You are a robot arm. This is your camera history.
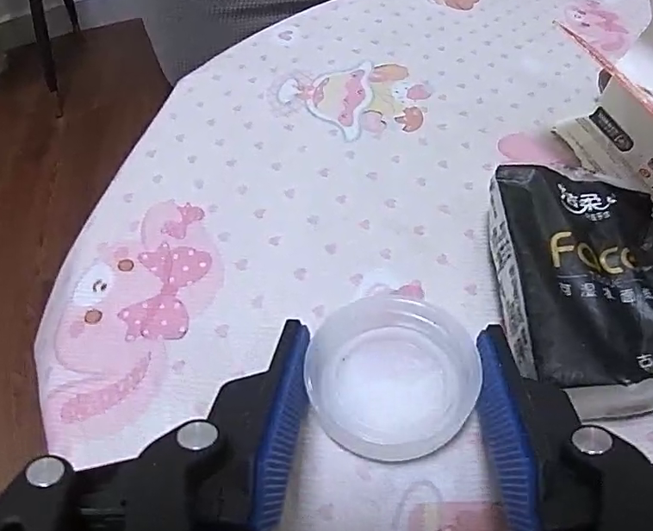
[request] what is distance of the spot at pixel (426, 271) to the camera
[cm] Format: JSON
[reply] {"value_cm": 14.9}
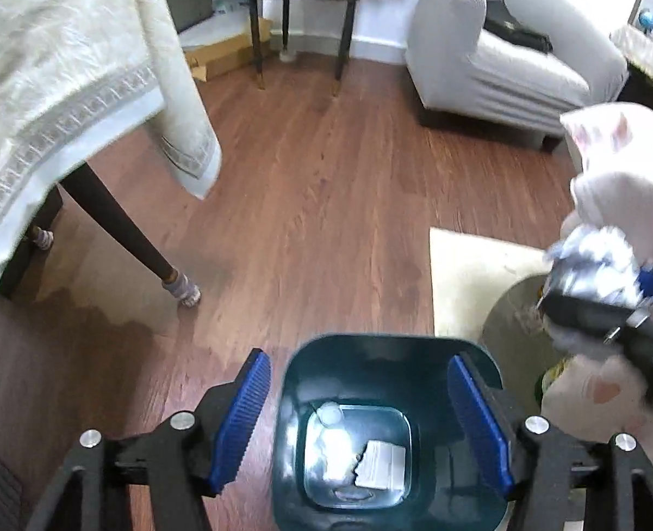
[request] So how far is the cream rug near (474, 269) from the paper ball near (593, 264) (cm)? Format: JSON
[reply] {"value_cm": 64.2}
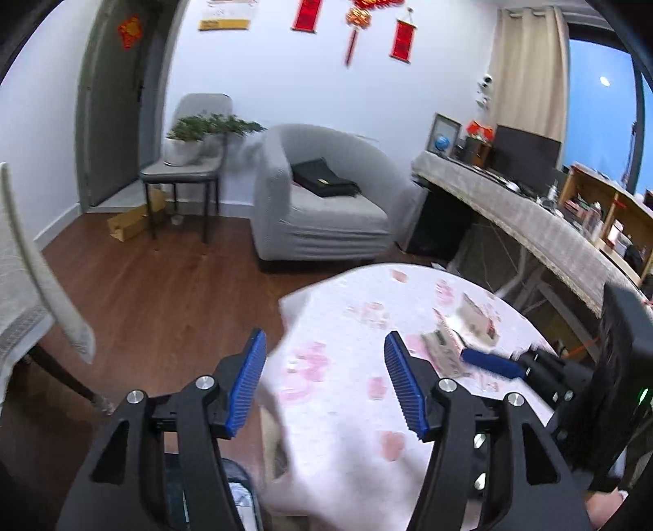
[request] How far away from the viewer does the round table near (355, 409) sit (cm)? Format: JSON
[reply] {"value_cm": 20.4}
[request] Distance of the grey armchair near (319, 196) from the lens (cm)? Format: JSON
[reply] {"value_cm": 114.4}
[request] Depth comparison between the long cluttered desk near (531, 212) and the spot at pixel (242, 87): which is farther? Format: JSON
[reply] {"value": "spot at pixel (242, 87)"}
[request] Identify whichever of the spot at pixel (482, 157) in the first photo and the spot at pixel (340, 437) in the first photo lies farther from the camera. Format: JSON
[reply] {"value": "spot at pixel (482, 157) in the first photo"}
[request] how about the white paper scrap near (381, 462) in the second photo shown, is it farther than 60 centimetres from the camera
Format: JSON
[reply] {"value": false}
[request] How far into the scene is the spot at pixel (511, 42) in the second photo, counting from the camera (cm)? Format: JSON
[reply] {"value_cm": 81.0}
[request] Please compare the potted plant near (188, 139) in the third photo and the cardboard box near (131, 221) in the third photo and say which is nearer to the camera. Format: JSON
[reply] {"value": "potted plant"}
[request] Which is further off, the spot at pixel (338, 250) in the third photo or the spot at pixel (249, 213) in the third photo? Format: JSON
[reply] {"value": "spot at pixel (249, 213) in the third photo"}
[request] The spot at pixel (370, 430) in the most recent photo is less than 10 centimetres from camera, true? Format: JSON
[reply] {"value": false}
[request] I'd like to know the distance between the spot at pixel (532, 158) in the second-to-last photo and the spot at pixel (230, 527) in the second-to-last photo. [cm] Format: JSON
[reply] {"value_cm": 138.5}
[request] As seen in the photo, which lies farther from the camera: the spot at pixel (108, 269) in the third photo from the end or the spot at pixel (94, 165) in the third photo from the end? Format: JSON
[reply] {"value": "spot at pixel (94, 165) in the third photo from the end"}
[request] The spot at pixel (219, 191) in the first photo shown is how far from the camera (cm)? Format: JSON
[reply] {"value_cm": 17.1}
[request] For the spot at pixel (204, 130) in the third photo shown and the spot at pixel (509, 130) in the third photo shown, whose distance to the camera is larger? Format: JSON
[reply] {"value": "spot at pixel (509, 130) in the third photo shown"}
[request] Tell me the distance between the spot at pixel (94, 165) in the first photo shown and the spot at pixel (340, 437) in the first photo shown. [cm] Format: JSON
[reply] {"value_cm": 100.4}
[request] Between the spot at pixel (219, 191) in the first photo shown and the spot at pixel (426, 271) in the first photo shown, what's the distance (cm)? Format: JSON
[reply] {"value_cm": 7.2}
